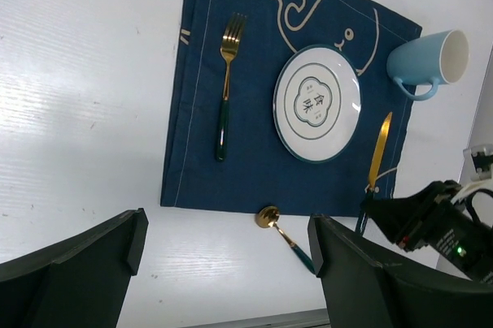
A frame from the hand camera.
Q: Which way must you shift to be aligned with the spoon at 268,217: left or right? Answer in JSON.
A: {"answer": "right"}
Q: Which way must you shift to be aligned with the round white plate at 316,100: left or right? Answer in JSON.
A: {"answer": "right"}
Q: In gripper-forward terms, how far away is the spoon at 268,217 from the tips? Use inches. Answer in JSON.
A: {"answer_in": 7.6}
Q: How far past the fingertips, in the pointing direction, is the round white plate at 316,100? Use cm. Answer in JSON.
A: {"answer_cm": 34.2}
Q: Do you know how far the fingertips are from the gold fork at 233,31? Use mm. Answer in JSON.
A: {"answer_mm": 346}
